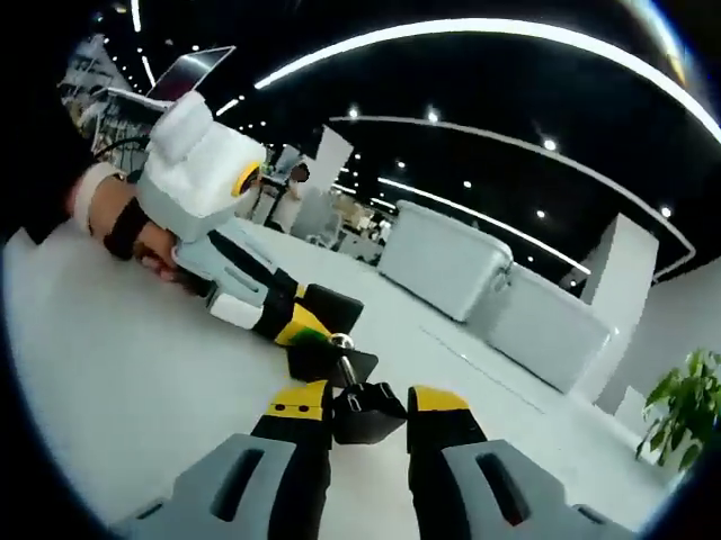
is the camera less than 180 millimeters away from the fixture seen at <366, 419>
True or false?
true
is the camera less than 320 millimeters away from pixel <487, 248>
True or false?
false
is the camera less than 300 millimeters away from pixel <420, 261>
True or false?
false
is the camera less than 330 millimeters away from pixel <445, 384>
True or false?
true
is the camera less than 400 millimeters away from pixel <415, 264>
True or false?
false
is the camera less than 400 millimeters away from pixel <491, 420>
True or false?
true
